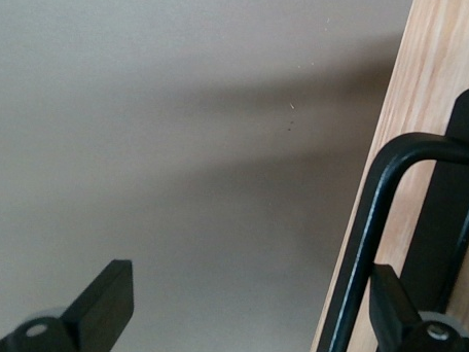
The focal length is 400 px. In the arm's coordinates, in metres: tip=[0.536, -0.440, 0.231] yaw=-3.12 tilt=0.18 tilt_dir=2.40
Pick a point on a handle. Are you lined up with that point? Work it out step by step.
Handle: pixel (365, 249)
Where the gripper would land: (230, 106)
Error right in the image ≈ 0.041 m
Error up in the image ≈ 0.012 m, ignoring height (the point only appears below the landing spot because of the viewpoint)
Image right, in the arm's axes = (cos(yaw), sin(yaw)) = (cos(-3.12), sin(-3.12)) = (-1.000, -0.022)
Image up, in the arm's axes = (-sin(yaw), cos(yaw)) = (0.022, -1.000)
Move = error right × image right + error up × image up = 0.041 × (-1.000, -0.022) + 0.012 × (0.022, -1.000) = (-0.041, -0.013) m
Goal = tip + move = (0.536, -0.440) + (-0.041, -0.013) = (0.495, -0.453) m
Distance to move = √((-0.041)² + (-0.013)²) = 0.043 m
Lined up (within 0.02 m)? 0.043 ≥ 0.02, so no
